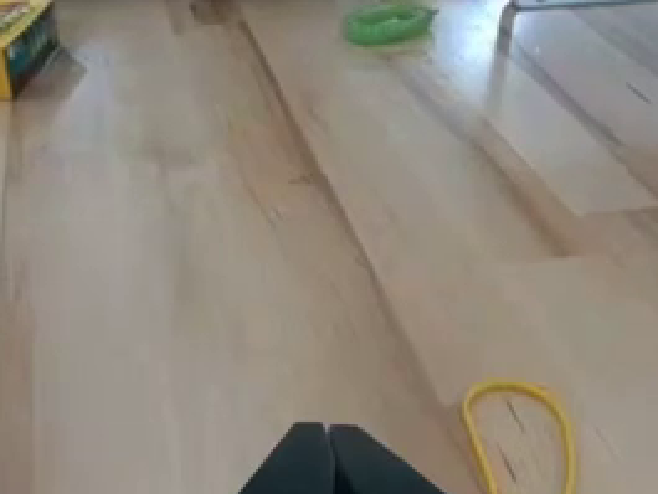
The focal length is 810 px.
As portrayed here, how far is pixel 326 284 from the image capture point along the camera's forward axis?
29.8cm

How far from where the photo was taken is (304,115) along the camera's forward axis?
407mm

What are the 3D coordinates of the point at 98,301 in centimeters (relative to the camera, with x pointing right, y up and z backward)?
(-8.3, -2.0, -28.2)

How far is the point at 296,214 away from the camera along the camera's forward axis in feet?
1.096

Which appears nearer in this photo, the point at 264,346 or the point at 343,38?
the point at 264,346

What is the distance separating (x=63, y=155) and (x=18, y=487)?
189mm

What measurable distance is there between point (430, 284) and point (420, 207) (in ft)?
0.172

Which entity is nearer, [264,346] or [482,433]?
[482,433]

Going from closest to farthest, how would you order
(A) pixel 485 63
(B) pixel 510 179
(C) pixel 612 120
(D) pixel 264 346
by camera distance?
(D) pixel 264 346, (B) pixel 510 179, (C) pixel 612 120, (A) pixel 485 63

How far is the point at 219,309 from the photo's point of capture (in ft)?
0.927

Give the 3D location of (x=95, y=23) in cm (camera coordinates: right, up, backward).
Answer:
(-14.3, 13.5, -49.2)

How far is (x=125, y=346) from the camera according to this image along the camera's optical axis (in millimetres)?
264

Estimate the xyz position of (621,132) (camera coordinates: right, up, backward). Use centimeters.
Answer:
(14.1, 5.4, -40.8)

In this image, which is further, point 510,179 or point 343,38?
point 343,38

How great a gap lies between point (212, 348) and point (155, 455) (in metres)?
0.048

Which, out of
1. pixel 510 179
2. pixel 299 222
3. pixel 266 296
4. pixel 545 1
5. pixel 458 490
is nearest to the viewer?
pixel 458 490

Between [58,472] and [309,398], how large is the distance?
79 mm

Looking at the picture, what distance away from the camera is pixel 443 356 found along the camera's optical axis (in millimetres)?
270

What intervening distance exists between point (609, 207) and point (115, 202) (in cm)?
20.8

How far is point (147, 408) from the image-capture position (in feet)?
0.796

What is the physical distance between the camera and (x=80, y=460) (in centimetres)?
22.4

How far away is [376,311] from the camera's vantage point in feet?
0.939

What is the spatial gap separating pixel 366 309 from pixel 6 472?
5.22 inches
